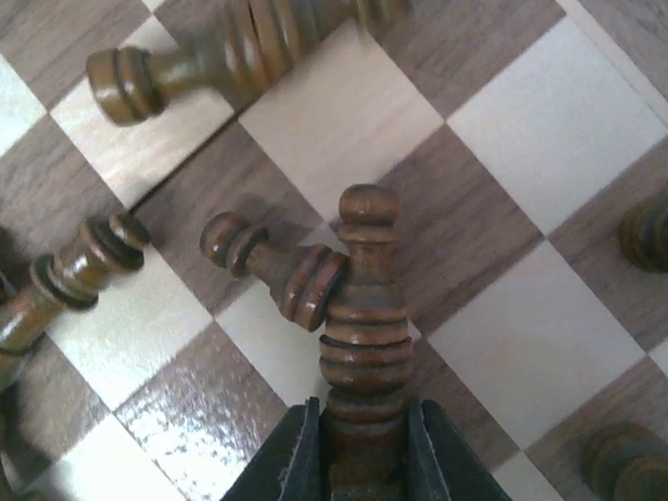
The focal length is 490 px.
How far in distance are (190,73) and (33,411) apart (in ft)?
0.261

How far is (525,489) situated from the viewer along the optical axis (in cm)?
9.5

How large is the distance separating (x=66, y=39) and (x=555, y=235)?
108mm

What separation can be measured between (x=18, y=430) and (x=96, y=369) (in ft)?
0.076

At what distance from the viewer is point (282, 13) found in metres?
0.091

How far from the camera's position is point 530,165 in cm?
9.4

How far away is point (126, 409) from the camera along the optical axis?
104 mm

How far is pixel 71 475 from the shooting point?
10.6cm

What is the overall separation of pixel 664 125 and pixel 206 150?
0.294 ft

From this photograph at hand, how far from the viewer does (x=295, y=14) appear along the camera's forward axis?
0.092 meters

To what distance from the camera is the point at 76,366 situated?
4.14 inches

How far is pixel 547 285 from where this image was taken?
9.4cm

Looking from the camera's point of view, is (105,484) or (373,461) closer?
(373,461)

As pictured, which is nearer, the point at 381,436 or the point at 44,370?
the point at 381,436

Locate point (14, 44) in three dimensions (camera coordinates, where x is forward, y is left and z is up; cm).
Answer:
(10.6, 6.9, 4.4)

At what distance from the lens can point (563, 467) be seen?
0.308 feet

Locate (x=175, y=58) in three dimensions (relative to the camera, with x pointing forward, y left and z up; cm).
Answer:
(9.1, 2.9, 3.5)

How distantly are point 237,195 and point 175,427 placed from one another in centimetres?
5.1

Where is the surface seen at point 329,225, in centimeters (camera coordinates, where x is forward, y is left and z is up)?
(9.8, 0.1, 0.5)
